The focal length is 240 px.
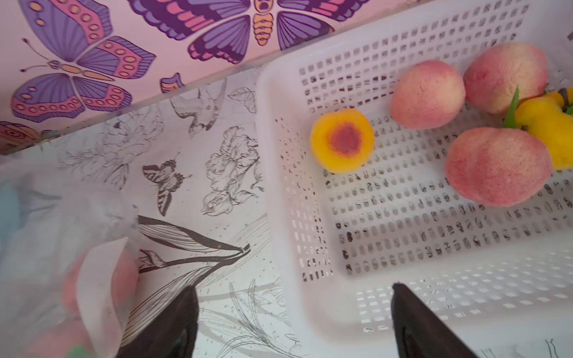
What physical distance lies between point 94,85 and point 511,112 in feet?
1.983

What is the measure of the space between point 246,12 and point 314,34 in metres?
0.123

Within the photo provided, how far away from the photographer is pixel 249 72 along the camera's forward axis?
40.2 centimetres

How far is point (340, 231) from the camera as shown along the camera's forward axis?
0.284m

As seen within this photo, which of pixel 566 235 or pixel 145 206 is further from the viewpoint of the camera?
pixel 145 206

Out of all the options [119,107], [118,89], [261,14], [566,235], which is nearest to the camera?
[566,235]

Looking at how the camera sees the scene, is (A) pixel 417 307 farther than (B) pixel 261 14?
No

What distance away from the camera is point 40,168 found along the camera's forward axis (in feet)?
1.494

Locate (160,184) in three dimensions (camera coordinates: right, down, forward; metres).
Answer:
(-0.194, 0.007, 0.375)

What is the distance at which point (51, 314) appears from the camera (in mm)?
353

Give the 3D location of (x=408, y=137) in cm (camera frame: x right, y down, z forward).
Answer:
(15.7, -5.0, 29.8)

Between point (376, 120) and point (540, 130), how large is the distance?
15.7 centimetres

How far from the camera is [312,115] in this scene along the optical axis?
0.311 metres

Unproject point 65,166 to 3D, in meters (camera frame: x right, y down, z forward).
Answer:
(-0.397, -0.023, 0.440)

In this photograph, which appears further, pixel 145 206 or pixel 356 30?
pixel 145 206

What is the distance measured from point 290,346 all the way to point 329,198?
0.515 feet

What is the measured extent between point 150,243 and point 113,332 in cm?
11.8

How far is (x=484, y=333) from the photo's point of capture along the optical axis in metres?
0.143

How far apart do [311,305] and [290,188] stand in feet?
0.303

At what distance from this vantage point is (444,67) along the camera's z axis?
23.7 centimetres

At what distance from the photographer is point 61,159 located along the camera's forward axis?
0.448m

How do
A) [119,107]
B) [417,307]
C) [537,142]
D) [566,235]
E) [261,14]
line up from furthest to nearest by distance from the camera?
[119,107] → [261,14] → [566,235] → [537,142] → [417,307]

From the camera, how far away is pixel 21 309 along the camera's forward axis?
36.8 centimetres
